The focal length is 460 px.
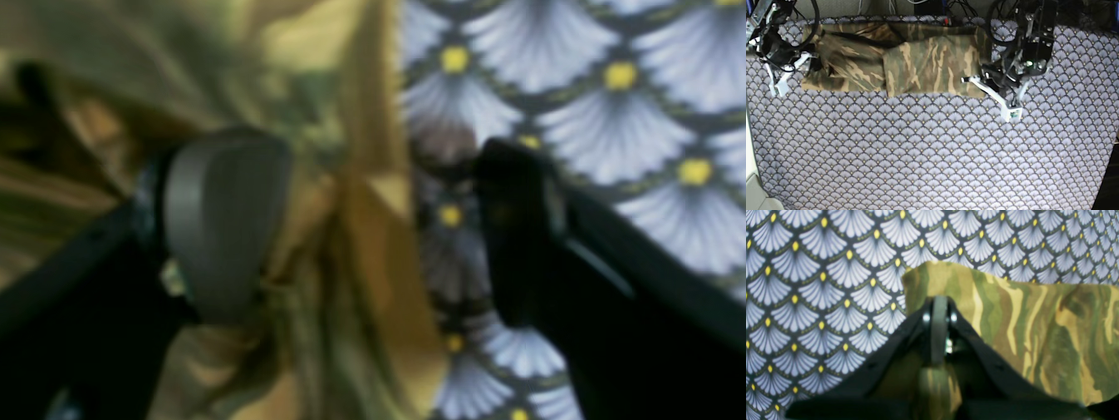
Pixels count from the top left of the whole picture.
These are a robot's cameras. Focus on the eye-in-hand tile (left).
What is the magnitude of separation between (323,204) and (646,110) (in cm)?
7.5

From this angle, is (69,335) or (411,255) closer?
(69,335)

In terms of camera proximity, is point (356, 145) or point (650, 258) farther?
point (356, 145)

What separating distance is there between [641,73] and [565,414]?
0.295 feet

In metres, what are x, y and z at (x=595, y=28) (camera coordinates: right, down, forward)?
(0.048, -0.039, 0.098)

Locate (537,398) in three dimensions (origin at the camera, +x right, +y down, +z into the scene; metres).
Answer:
(0.045, 0.052, 0.127)

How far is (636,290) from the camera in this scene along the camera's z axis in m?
0.065

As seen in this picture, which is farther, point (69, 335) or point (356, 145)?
point (356, 145)

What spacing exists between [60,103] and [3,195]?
0.027 meters

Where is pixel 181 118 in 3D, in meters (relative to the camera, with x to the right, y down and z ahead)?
(-0.045, -0.021, 0.105)

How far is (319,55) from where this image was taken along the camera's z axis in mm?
103

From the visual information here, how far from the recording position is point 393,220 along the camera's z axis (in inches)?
4.57

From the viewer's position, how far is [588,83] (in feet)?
0.333

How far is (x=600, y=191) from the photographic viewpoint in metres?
0.108

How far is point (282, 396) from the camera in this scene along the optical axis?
0.396 ft

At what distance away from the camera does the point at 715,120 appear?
0.098 meters

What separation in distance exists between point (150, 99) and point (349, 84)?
4.6 centimetres

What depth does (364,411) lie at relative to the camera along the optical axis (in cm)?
13.1

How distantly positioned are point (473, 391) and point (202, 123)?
0.337 feet

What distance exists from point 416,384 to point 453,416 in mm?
18

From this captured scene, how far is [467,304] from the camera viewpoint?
0.123m
